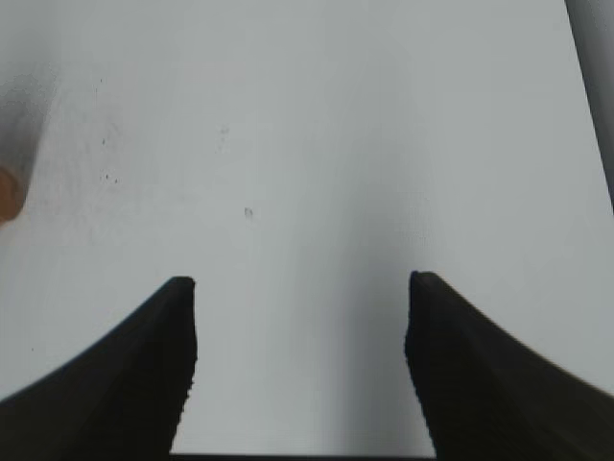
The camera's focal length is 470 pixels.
Input: If I'm looking through this camera, how far away is the spot at 5,206?
A: 60.3 cm B: 39.4 cm C: 92.3 cm D: 141.1 cm
Output: B: 39.4 cm
Input: What's the distance to the spot at 459,115 from the camera position?
A: 26.7 cm B: 43.9 cm
Output: B: 43.9 cm
Input: Quick one: depth of the spot at 335,80?
A: 45.4 cm B: 27.8 cm
Output: A: 45.4 cm
Input: From the viewpoint of this shot, is the spot at 471,203 under 64 cm away?
A: No B: Yes
Output: B: Yes
Input: Depth ordering question: the spot at 42,174 in front of the spot at 300,402 relative to the camera?
A: No B: Yes
Output: A: No
Input: What's the distance from my viewpoint to the spot at 530,132?
A: 4.3 cm B: 43.2 cm C: 9.3 cm D: 20.0 cm
Output: B: 43.2 cm
Input: need distance the spot at 459,115 to the spot at 530,132
A: 3.9 cm B: 2.4 cm C: 6.5 cm D: 1.4 cm
Output: C: 6.5 cm
